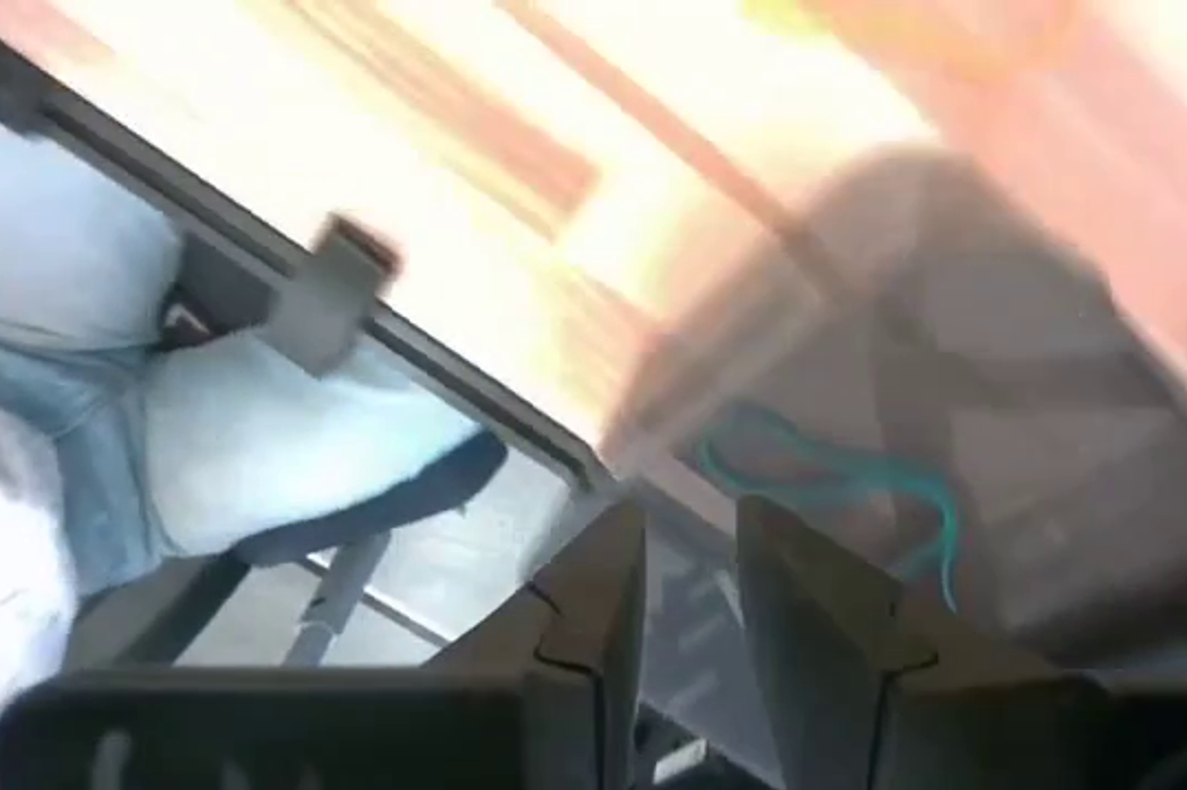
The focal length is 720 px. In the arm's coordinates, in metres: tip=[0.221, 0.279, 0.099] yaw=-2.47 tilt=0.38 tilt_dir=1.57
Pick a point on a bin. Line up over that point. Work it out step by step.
Bin: pixel (998, 377)
Going straight down, the gripper lands at: (763, 232)
Offset right in the picture ~ 0.072 m
Offset up in the picture ~ -0.037 m
Picture right, in the arm's axes = (cos(yaw), sin(yaw)) = (cos(-2.47), sin(-2.47)) = (-0.783, -0.622)
Picture up, in the arm's axes = (-sin(yaw), cos(yaw)) = (0.622, -0.783)
Move = offset right * picture right + offset up * picture up = 0.072 * (-0.783, -0.622) + (-0.037) * (0.622, -0.783) = (-0.079, -0.016) m
Target = tip + move = (0.221, 0.279) + (-0.079, -0.016) = (0.142, 0.263) m
Distance to move = sqrt((-0.079)**2 + (-0.016)**2) = 0.081 m
Lined up before moving (within 0.02 m)? 0.081 >= 0.02, so no
